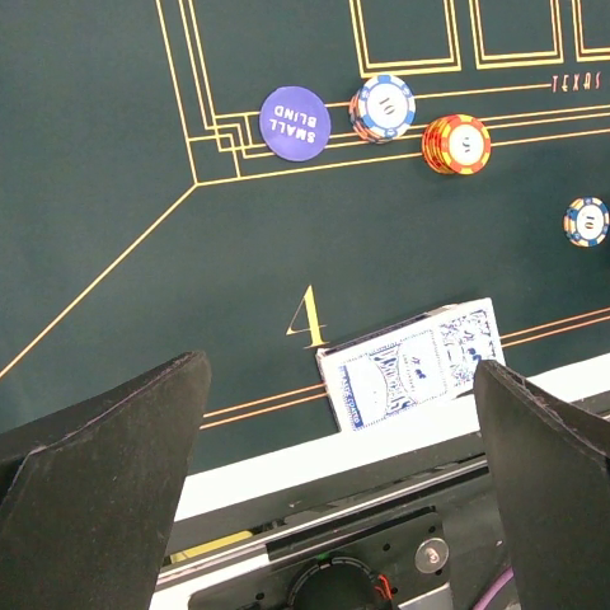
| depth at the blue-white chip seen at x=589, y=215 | 40.8 cm |
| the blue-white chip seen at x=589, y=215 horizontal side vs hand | right |
